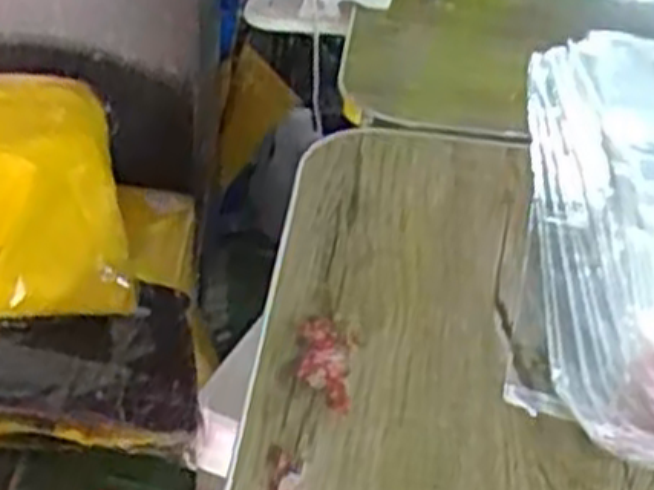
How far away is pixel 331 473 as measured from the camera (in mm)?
520

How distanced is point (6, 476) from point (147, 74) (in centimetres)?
41.5

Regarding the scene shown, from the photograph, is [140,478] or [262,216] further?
[262,216]

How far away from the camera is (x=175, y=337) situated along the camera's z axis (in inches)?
40.05

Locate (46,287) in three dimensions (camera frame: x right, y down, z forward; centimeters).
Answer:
(-24.5, 3.7, 94.9)

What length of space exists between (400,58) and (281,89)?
1.082ft

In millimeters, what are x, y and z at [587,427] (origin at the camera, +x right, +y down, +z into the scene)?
(133, 93, 554)

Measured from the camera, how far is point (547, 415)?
0.561 metres

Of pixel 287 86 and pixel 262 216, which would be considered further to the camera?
pixel 262 216

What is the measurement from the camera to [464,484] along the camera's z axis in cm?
51.5

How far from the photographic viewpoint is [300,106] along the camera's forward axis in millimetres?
1188

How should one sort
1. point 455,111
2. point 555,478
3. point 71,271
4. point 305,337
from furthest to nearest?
point 71,271 → point 455,111 → point 305,337 → point 555,478

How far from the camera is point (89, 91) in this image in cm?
103.7

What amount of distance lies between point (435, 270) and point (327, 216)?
0.079 meters

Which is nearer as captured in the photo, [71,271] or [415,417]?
[415,417]

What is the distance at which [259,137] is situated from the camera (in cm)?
127.9

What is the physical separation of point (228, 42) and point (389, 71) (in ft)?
0.980

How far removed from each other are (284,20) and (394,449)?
50.8 cm

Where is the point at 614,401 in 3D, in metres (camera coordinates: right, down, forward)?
(0.151, 0.082, 0.571)

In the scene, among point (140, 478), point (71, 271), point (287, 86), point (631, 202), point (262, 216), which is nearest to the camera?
point (631, 202)

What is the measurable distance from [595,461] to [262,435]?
16.5 cm

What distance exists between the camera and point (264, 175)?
1306 mm

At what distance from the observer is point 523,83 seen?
0.859 meters
